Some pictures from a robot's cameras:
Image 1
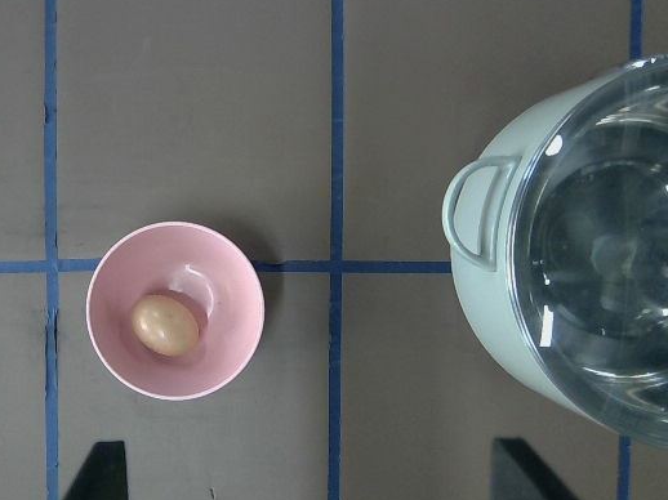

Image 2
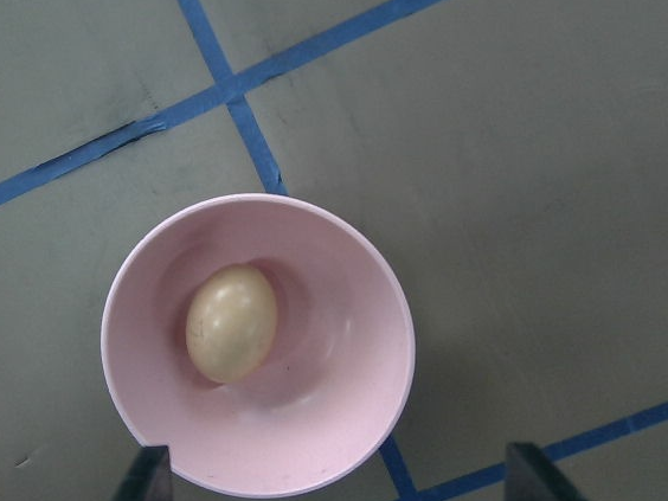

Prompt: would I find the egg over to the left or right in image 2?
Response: Left

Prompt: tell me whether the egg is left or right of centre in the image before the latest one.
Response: Left

